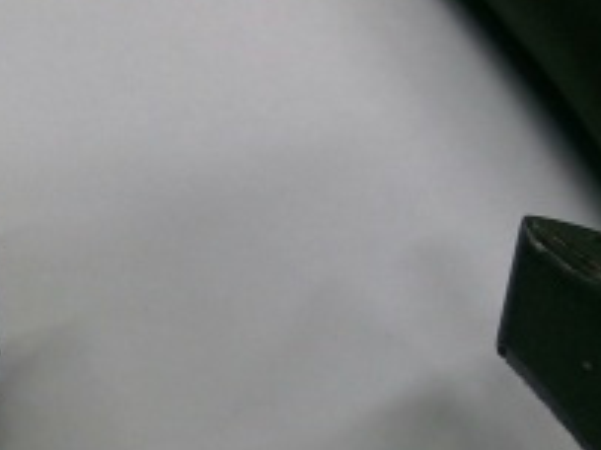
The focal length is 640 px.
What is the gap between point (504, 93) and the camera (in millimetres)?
170

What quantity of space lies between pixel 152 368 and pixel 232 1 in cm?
10.9

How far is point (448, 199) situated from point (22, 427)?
0.318 feet

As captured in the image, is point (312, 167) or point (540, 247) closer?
point (540, 247)

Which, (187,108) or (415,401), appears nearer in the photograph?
(415,401)

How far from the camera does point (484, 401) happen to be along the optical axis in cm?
11.6

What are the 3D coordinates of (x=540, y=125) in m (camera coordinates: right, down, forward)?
(0.056, -0.023, 0.164)

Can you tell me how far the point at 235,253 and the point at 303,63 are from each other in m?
0.062

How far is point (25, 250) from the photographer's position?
118 millimetres

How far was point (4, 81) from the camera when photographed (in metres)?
0.145

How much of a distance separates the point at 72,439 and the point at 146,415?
0.013 meters

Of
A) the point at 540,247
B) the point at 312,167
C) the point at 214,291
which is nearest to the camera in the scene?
the point at 540,247

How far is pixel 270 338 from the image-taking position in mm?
116

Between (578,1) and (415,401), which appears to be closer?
(415,401)

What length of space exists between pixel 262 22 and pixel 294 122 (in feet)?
0.125

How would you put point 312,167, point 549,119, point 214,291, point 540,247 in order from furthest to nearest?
point 549,119, point 312,167, point 214,291, point 540,247

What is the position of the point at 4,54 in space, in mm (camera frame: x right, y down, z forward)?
(-72, -42, 151)

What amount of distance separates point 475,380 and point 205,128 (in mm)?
77

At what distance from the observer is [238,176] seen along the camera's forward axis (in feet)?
0.454

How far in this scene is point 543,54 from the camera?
0.536 feet

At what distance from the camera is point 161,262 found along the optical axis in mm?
122

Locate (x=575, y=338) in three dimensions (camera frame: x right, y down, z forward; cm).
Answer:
(3.5, 1.5, 8.8)

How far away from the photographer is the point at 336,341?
0.118 meters
